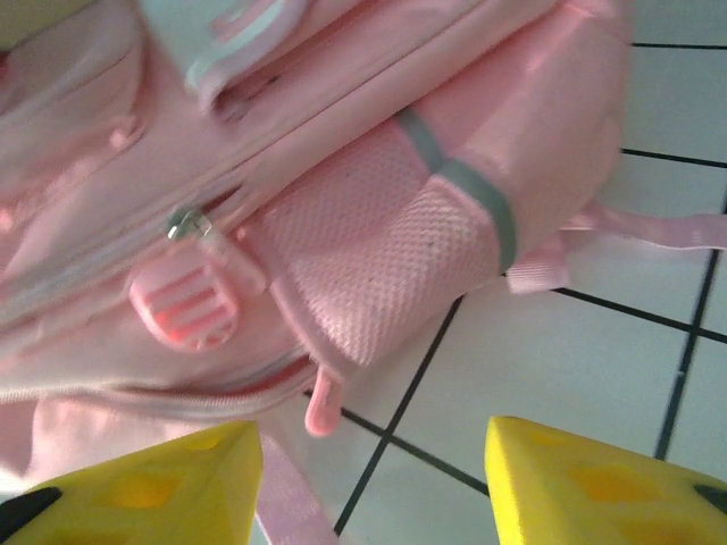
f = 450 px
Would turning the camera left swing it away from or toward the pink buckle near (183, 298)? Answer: toward
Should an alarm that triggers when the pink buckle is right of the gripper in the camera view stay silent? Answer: yes
